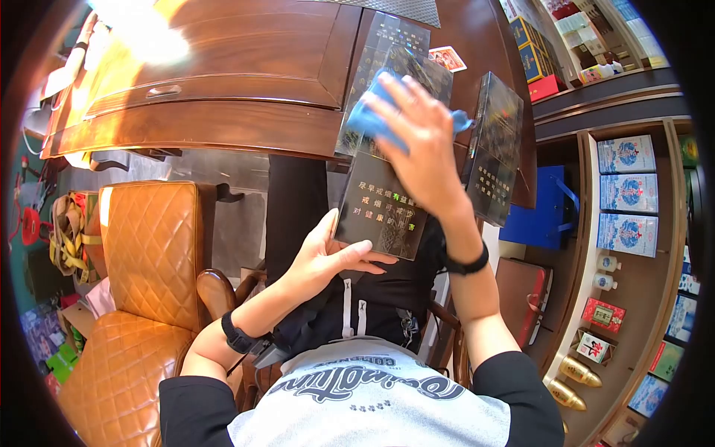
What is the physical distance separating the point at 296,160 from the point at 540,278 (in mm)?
1017

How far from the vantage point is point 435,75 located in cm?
25.9

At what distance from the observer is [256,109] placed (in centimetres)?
25.9

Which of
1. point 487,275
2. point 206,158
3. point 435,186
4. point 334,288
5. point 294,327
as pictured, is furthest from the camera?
point 206,158

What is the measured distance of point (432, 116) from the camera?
224 mm

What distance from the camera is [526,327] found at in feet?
2.362

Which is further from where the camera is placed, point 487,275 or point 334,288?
point 334,288

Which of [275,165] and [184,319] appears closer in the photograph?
[275,165]

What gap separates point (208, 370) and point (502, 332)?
40.2 centimetres

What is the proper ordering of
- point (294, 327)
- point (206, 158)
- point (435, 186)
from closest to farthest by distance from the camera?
point (435, 186), point (294, 327), point (206, 158)

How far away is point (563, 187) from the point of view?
581mm

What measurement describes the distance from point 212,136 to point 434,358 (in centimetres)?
139.6

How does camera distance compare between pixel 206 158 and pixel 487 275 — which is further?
pixel 206 158

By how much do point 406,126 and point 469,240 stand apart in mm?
149

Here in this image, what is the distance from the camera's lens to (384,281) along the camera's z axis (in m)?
0.497

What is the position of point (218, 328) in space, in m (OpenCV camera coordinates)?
(-0.189, 0.144, 0.249)

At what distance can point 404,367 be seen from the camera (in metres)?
0.250

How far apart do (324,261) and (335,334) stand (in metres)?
0.181

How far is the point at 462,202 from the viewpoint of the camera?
0.240 m

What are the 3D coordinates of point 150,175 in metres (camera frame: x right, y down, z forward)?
(-1.029, -0.243, 0.776)

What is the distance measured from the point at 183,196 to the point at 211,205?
0.342ft

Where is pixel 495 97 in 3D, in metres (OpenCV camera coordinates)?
(0.250, -0.228, 0.311)

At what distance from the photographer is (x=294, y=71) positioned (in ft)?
0.881
